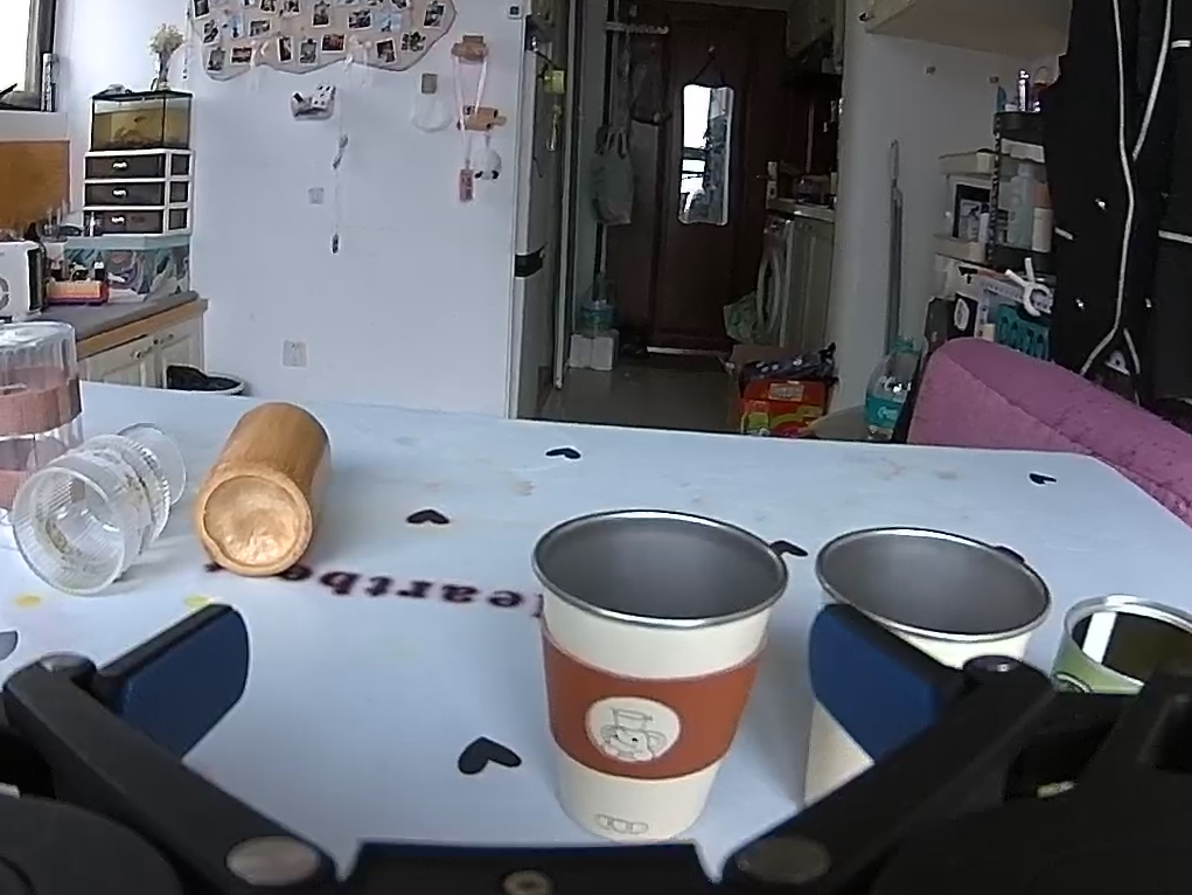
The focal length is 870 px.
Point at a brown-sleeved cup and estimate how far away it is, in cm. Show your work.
Position in the image: (624, 753)
Endpoints: (545, 684), (757, 663)
Apparent size = √((757 - 545)² + (684 - 663)²) = 213 px
Actual size ≈ 6.7 cm
Depth = focal length × actual size / apparent size = 870 × 6.7 / 213 = 27.4 cm
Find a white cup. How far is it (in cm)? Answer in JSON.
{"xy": [955, 595], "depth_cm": 27.6}
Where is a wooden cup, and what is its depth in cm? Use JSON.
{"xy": [255, 515], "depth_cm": 45.3}
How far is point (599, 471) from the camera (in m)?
0.64
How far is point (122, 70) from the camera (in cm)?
255.9
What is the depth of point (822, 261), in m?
3.07
